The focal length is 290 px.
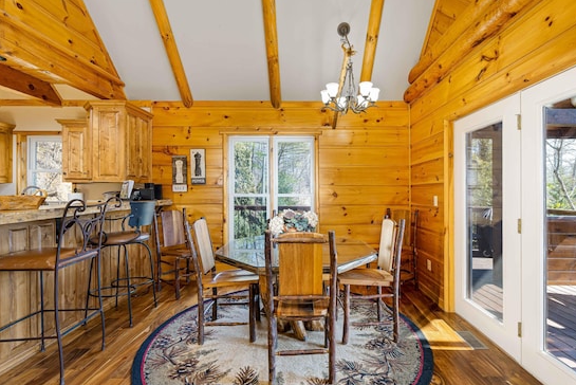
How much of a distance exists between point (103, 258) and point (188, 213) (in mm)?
1311

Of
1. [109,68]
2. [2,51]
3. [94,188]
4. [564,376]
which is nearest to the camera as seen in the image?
[564,376]

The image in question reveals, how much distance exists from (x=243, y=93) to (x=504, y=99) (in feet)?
10.3

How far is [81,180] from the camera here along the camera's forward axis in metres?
4.36

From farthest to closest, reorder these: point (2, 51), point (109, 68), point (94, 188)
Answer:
point (94, 188) > point (109, 68) > point (2, 51)

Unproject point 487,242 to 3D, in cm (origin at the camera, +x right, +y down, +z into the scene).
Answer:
(179, 45, 250)

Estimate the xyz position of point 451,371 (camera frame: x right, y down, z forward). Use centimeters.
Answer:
(116, 126, 199)

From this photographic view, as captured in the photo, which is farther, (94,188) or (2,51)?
(94,188)

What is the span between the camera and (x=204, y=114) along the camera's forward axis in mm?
4325

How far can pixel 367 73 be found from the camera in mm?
3645

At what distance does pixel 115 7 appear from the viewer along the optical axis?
3.33 metres

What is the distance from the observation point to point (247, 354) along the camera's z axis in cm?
229

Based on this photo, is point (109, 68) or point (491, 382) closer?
point (491, 382)

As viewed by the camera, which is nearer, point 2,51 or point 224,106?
point 2,51

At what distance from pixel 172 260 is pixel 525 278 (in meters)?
4.12

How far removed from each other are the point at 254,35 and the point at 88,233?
272cm

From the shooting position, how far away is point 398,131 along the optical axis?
13.7ft

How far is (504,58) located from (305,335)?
9.06 feet

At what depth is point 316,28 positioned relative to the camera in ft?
11.0

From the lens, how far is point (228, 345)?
2.44 metres

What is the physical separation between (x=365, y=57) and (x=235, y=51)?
1620 millimetres

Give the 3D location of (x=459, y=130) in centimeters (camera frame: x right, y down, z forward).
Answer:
(175, -63, 285)

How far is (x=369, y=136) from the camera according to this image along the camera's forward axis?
4.19m
